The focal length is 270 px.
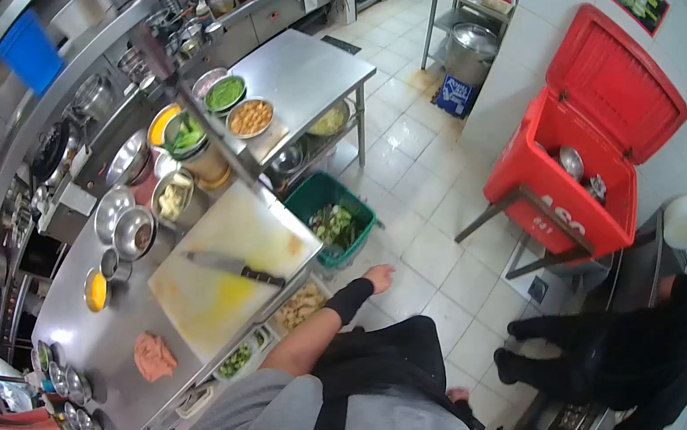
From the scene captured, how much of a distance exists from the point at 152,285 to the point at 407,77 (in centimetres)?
237.2

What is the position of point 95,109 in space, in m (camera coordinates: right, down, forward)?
(-1.927, -0.788, 1.324)

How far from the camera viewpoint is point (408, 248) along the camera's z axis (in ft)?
5.335

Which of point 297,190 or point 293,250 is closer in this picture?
point 293,250

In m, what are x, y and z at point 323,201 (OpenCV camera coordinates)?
(-0.110, -0.072, 1.491)

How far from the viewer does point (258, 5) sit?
157.5 centimetres

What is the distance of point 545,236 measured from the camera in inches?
40.10

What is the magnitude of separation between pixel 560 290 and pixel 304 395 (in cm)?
193.8

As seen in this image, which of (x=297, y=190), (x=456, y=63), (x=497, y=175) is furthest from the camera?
(x=456, y=63)

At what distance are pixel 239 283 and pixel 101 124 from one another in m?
1.653

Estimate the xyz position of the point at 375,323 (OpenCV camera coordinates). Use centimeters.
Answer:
(18.2, 61.5, 145.6)

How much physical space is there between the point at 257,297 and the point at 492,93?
156.3 centimetres

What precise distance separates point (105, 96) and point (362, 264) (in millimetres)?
2370

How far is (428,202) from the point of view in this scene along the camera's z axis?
1.722 m

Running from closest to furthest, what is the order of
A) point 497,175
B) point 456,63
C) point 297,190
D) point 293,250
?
point 293,250
point 497,175
point 297,190
point 456,63

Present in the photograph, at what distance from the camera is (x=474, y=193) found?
1.763 meters

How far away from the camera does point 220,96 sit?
89.1 cm

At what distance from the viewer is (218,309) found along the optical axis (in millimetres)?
724

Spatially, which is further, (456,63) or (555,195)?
(456,63)

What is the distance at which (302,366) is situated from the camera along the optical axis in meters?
0.401

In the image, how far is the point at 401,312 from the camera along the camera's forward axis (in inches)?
57.87

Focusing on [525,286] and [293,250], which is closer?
[293,250]

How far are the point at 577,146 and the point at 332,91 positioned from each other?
47.96 inches
